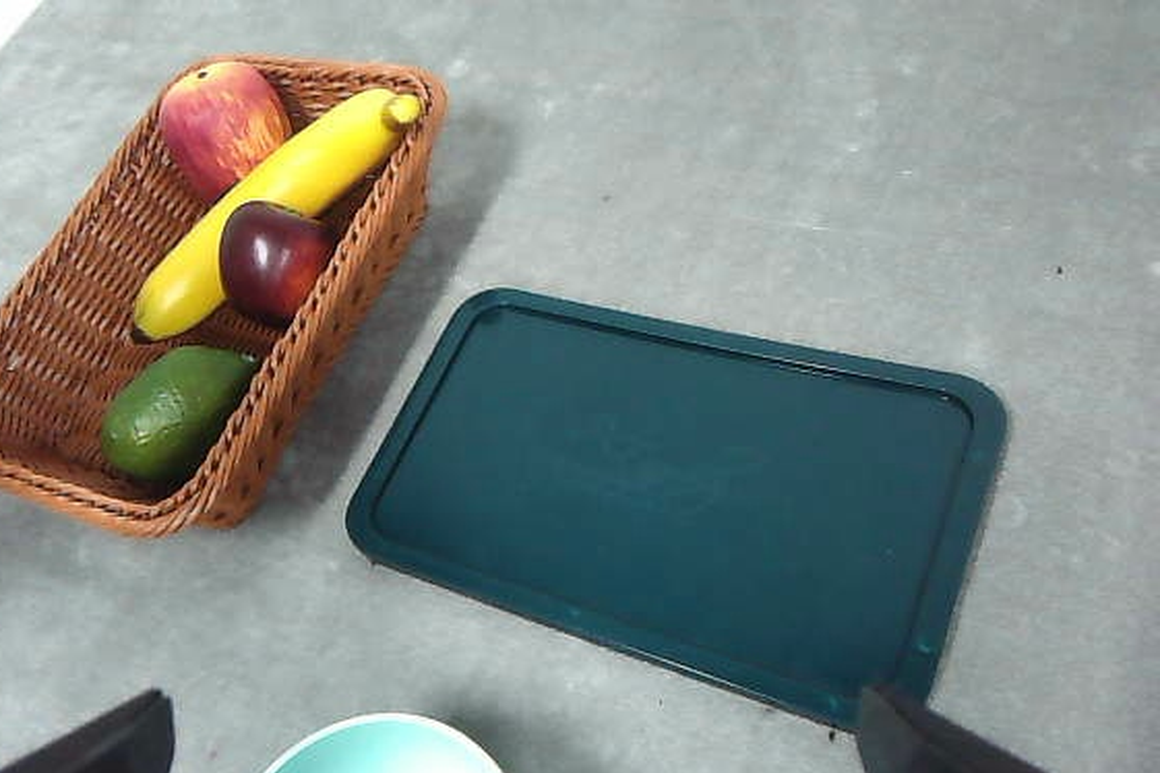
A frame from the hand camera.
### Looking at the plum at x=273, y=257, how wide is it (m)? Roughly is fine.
That'd be about 0.05m.

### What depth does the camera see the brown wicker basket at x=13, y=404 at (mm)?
About 506mm.

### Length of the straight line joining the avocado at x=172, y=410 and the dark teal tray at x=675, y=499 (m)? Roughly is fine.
Roughly 0.24m.

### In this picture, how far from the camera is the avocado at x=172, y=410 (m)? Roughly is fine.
0.44m or so.

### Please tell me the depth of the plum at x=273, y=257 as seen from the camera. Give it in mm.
Roughly 464mm from the viewpoint.

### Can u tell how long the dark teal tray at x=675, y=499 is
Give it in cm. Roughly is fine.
I'd put the dark teal tray at x=675, y=499 at 27cm.

